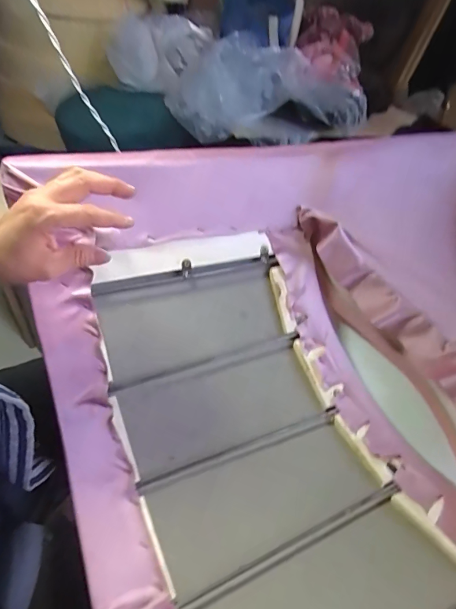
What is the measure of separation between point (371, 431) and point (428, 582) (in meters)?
0.176

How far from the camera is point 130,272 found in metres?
0.479

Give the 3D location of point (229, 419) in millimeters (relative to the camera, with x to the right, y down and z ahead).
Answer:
(2, 142, 486)

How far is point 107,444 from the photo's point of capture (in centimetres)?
43.0

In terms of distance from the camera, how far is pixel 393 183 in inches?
22.65

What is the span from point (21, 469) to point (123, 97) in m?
0.993

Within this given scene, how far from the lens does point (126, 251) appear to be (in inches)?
18.27

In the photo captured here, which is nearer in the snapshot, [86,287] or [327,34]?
[86,287]

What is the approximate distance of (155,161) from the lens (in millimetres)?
447

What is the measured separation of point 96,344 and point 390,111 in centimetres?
129.0

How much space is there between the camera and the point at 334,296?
2.092ft

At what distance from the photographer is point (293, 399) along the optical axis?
1.690 ft

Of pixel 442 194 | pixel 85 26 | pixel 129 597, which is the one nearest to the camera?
pixel 129 597

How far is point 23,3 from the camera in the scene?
2.871 ft

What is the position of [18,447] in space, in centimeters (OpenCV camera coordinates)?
(-17.4, 11.9, 32.9)

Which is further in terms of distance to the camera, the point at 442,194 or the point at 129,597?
the point at 442,194

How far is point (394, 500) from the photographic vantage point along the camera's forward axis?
1.433 ft

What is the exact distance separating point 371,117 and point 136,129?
761mm

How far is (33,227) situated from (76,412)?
21.8cm

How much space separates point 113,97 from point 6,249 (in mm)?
897

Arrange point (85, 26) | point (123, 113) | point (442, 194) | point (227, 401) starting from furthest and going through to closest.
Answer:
point (123, 113) → point (85, 26) → point (442, 194) → point (227, 401)

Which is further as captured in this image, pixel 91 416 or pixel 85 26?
pixel 85 26

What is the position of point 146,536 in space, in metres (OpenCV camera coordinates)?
(-0.079, 0.226, 0.383)
